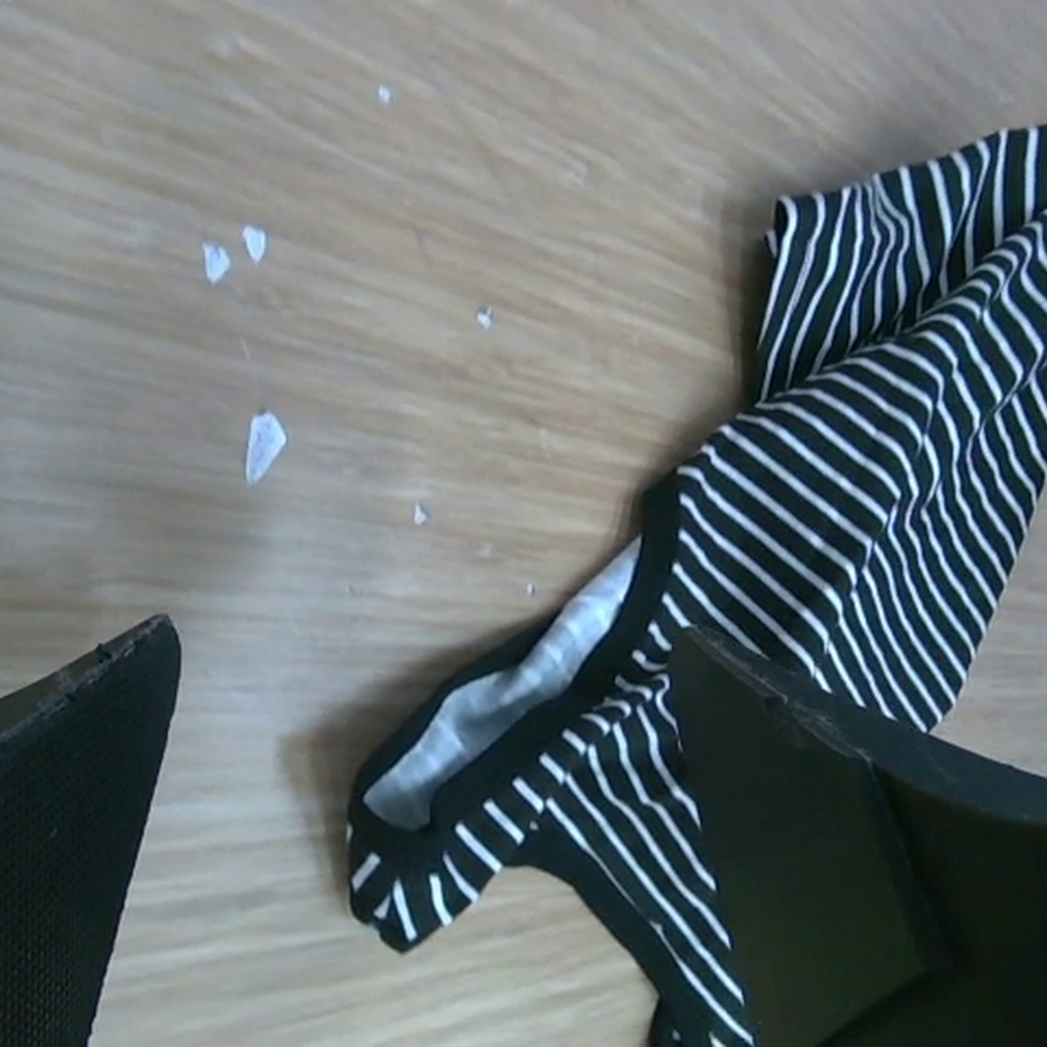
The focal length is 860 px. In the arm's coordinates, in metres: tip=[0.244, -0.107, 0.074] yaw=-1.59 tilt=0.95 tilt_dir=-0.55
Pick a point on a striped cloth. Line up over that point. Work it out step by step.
Striped cloth: pixel (843, 528)
Where the gripper would land: (273, 584)
Offset right in the picture ≈ 0.172 m
Offset up in the picture ≈ 0.006 m
Picture right, in the arm's axes = (cos(yaw), sin(yaw)) = (cos(-1.59), sin(-1.59)) = (-0.019, -1.000)
Picture up, in the arm's axes = (-sin(yaw), cos(yaw)) = (1.000, -0.019)
Move = offset right * picture right + offset up * picture up = 0.172 * (-0.019, -1.000) + 0.006 * (1.000, -0.019) = (0.003, -0.172) m
Goal = tip + move = (0.244, -0.107) + (0.003, -0.172) = (0.247, -0.279) m
Length of the move = sqrt(0.003^2 + (-0.172)^2) = 0.172 m
Lined up before the move (within 0.02 m)? 0.172 >= 0.02, so no
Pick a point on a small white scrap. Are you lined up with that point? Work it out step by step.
Small white scrap: pixel (265, 430)
Where the gripper would land: (273, 584)
Offset right in the picture ≈ -0.002 m
Offset up in the picture ≈ 0.036 m
Picture right, in the arm's axes = (cos(yaw), sin(yaw)) = (cos(-1.59), sin(-1.59)) = (-0.019, -1.000)
Picture up, in the arm's axes = (-sin(yaw), cos(yaw)) = (1.000, -0.019)
Move = offset right * picture right + offset up * picture up = -0.002 * (-0.019, -1.000) + 0.036 * (1.000, -0.019) = (0.036, 0.001) m
Goal = tip + move = (0.244, -0.107) + (0.036, 0.001) = (0.280, -0.106) m
Length of the move = sqrt(0.036^2 + 0.001^2) = 0.036 m
Lined up (within 0.02 m)? 0.036 >= 0.02, so no
